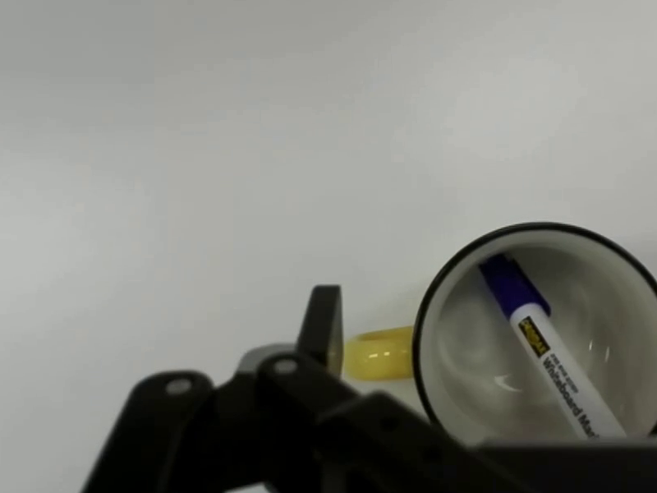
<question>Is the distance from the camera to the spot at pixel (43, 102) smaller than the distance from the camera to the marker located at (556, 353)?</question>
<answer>No.</answer>
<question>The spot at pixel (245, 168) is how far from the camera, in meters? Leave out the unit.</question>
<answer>0.320</answer>
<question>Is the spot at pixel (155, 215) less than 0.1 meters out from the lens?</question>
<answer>No.</answer>
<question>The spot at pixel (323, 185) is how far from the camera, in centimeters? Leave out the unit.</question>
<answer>31.2</answer>
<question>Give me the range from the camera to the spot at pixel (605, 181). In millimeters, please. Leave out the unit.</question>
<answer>288</answer>
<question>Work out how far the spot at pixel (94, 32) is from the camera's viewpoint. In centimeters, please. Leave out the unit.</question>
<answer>33.6</answer>
